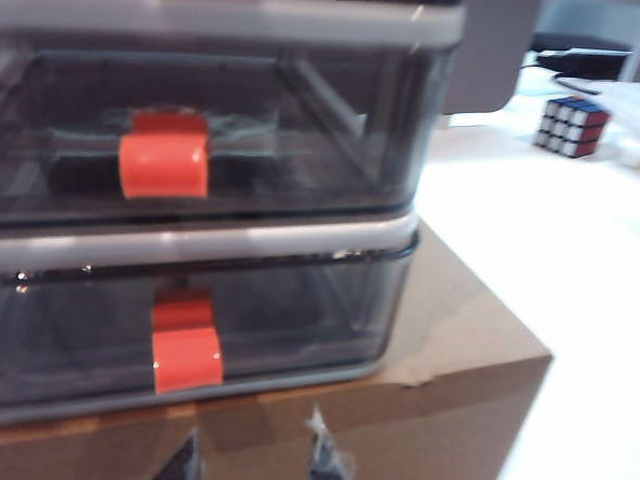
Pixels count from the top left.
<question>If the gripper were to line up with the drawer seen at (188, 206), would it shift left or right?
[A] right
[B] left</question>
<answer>B</answer>
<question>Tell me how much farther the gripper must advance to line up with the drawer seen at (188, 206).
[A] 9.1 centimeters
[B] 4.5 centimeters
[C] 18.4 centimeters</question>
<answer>B</answer>
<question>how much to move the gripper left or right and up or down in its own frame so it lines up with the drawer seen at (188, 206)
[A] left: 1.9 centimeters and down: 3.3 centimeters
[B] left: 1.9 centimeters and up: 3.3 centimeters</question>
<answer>B</answer>
